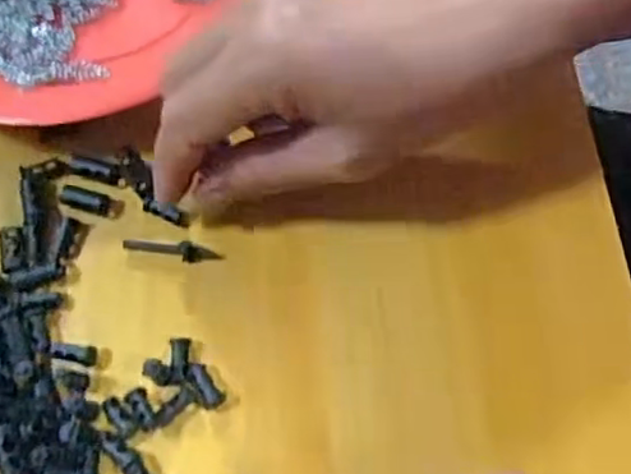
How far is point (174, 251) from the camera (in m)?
0.30
